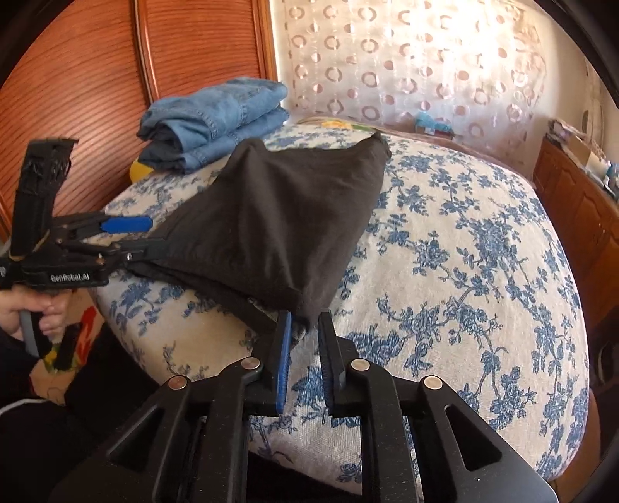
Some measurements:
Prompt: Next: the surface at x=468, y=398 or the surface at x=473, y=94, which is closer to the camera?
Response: the surface at x=468, y=398

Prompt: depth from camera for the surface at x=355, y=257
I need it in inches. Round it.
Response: around 7 inches

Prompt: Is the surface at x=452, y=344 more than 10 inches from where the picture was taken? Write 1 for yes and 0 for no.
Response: 0

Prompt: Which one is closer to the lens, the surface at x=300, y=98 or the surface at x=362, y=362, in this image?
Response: the surface at x=362, y=362

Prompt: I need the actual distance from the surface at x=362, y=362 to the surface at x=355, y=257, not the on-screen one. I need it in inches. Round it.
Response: around 5 inches

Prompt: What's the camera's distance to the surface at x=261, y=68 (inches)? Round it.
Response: around 40 inches

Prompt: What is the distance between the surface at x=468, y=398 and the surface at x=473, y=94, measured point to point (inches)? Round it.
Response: around 84 inches

